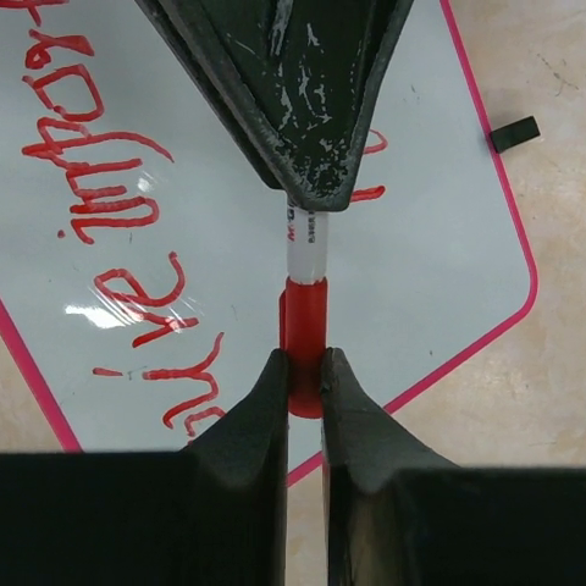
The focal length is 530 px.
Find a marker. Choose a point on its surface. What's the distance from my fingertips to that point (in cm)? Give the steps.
Where the fingertips would meet: pixel (309, 362), depth ~ 14.9 cm
Marker: pixel (305, 296), depth ~ 13.3 cm
Ahead = object depth - fingertip depth = 13.3 - 14.9 = -1.6 cm
Right of the fingertips ~ -0.1 cm
Down from the fingertips ~ -1.9 cm
Straight-line distance = sqrt(ahead**2 + right**2 + down**2) = sqrt((-1.6)**2 + (-0.1)**2 + (-1.9)**2) = 2.5 cm
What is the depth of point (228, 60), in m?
0.10
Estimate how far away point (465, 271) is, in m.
0.31
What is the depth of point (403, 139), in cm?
28.7
